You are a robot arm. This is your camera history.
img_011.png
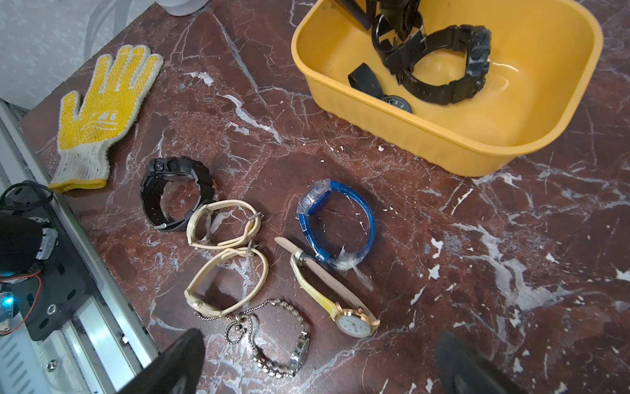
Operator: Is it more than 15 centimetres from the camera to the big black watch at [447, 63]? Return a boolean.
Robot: true
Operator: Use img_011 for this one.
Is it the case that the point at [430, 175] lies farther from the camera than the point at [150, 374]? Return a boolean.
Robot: true
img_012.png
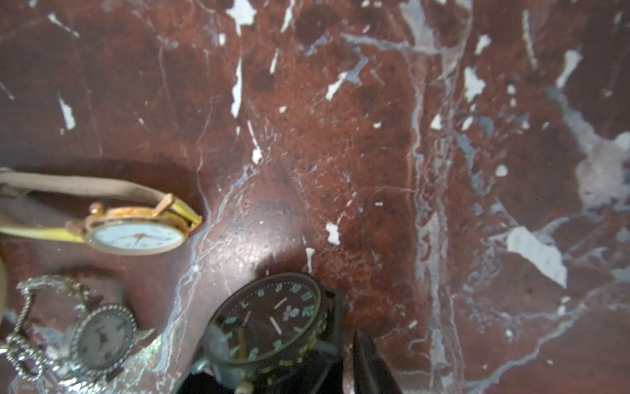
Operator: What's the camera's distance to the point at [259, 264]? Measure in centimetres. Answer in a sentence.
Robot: The camera is separated from the point at [259, 264] by 10.1 centimetres.
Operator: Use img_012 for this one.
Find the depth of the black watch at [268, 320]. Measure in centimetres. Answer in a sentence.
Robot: The distance from the camera to the black watch at [268, 320] is 7.8 centimetres.
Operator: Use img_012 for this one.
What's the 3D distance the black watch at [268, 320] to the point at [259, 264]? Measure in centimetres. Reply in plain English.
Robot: Straight-line distance, the black watch at [268, 320] to the point at [259, 264]: 2.8 centimetres.
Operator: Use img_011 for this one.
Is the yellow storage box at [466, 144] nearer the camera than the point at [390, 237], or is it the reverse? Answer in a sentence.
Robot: Depth-wise, of the yellow storage box at [466, 144] and the point at [390, 237], the nearer is the yellow storage box at [466, 144].
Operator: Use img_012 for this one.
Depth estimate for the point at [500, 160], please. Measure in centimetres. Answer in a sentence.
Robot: The camera sees the point at [500, 160] at a depth of 8.3 centimetres.
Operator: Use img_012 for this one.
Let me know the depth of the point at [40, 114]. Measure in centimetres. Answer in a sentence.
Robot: The distance from the camera to the point at [40, 114] is 10.4 centimetres.
